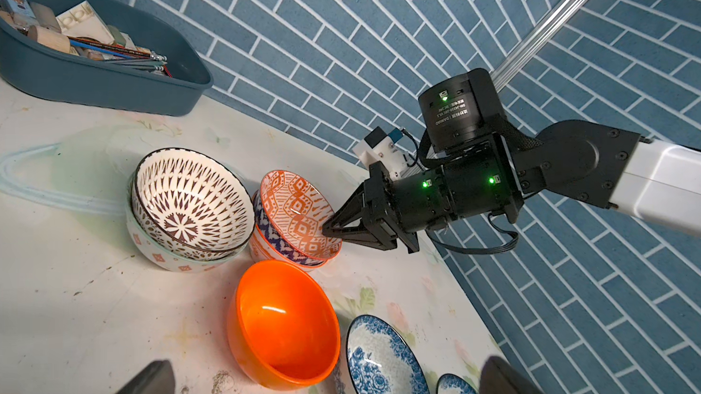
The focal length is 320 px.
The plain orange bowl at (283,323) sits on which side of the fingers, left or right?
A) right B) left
B
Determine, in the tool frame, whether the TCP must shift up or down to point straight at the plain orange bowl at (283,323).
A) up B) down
B
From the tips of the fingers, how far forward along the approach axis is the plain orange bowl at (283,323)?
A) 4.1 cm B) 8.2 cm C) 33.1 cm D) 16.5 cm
D
